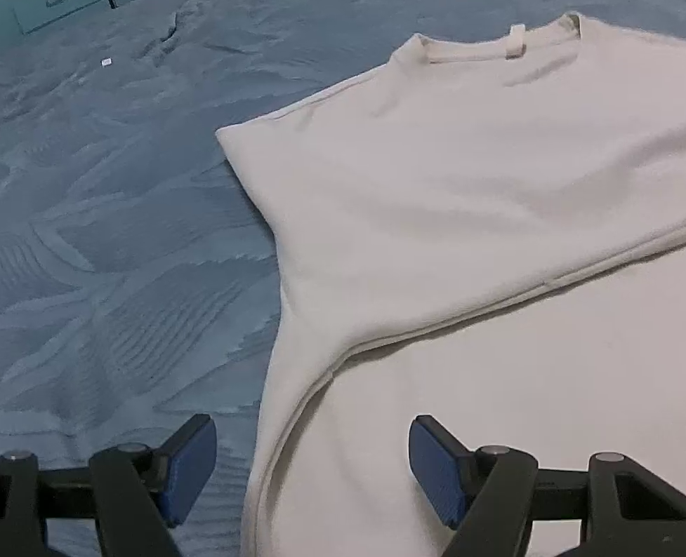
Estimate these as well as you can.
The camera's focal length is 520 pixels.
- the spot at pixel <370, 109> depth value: 13.3in
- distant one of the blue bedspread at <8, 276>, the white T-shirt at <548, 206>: the blue bedspread
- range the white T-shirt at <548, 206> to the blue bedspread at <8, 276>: 13.0in
